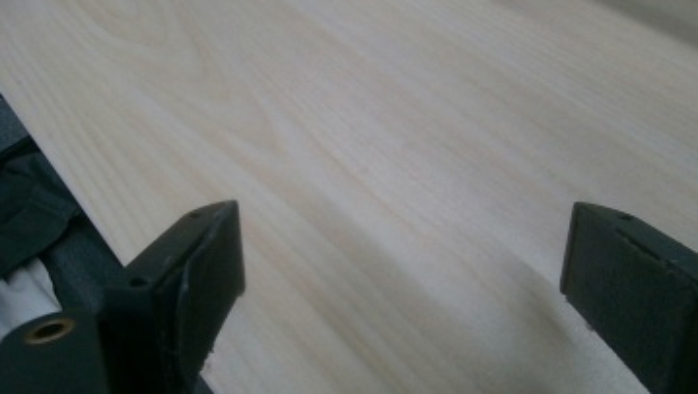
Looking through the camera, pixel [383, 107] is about 14.8 centimetres away.
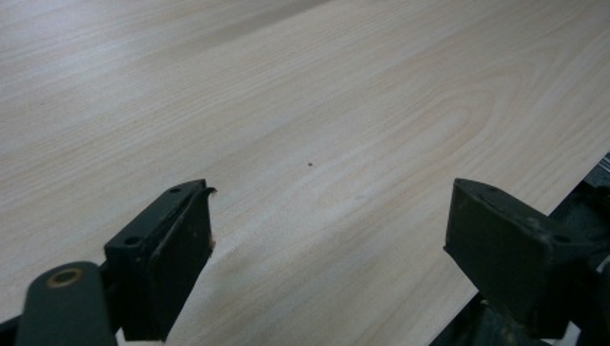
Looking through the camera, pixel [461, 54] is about 19.8 centimetres away.
